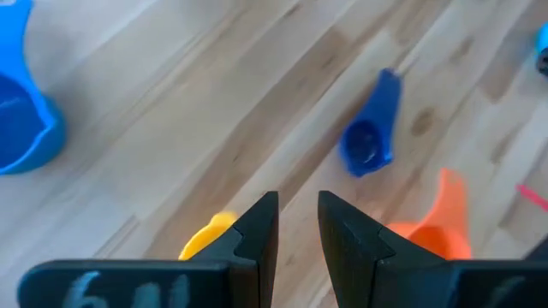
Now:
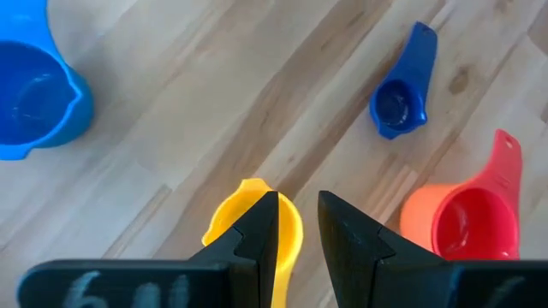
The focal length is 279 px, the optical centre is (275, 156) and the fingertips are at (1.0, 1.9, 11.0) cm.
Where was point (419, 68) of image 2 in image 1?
[386, 109]
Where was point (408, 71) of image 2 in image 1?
[376, 111]
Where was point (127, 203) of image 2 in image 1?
[95, 230]
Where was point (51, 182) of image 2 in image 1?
[15, 208]
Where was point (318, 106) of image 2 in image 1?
[291, 142]
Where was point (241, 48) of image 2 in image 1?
[220, 83]
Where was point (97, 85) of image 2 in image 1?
[69, 114]
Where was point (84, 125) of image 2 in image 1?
[52, 153]
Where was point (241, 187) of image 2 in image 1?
[211, 222]
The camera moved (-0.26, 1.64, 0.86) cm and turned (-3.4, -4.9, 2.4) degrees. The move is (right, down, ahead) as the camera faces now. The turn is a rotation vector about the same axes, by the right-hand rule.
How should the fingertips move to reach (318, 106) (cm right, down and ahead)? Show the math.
Same point in image 1: (291, 142)
Lens distortion: small
Without the rotation = (291, 142) rotated by (3.4, 4.9, -2.4) degrees = (314, 124)
Shift in y = 124 - 106 = 18 px
Pixels from centre = 124 - 156 = -32 px
Depth = (focal length × move down - pixels from centre × move ahead) / shift = (279 × 1.64 - (-32) × 0.86) / 18 = (457.56 - (-27.52)) / 18 = 485.08 / 18 = 26.9 cm
Right of the camera = (x - centre x) × depth / focal length = (318 - 275) × 26.9 / 279 = 4.1 cm
Down from the camera = (y - centre y) × depth / focal length = (106 - 156) × 26.9 / 279 = -4.8 cm
Offset = (right, down, depth) - fingertips = (4.1, -4.8, 26.9) - (1.0, 1.9, 11.0) = (3.1, -6.7, 15.9) cm
Would closing now pinch that exact spot? no
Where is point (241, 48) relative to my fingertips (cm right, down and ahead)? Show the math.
Same point in image 1: (220, 83)
Lens distortion: small
Without the rotation = (220, 83) rotated by (3.4, 4.9, -2.4) degrees = (240, 68)
Shift in y = 68 - 48 = 20 px
Pixels from centre = 68 - 156 = -88 px
Depth = (focal length × move down - pixels from centre × move ahead) / shift = (279 × 1.64 - (-88) × 0.86) / 20 = (457.56 - (-75.68)) / 20 = 533.24 / 20 = 26.7 cm
Right of the camera = (x - centre x) × depth / focal length = (241 - 275) × 26.7 / 279 = -3.3 cm
Down from the camera = (y - centre y) × depth / focal length = (48 - 156) × 26.7 / 279 = -10.3 cm
Offset = (right, down, depth) - fingertips = (-3.3, -10.3, 26.7) - (1.0, 1.9, 11.0) = (-4.3, -12.2, 15.7) cm
Would closing now pinch that exact spot? no
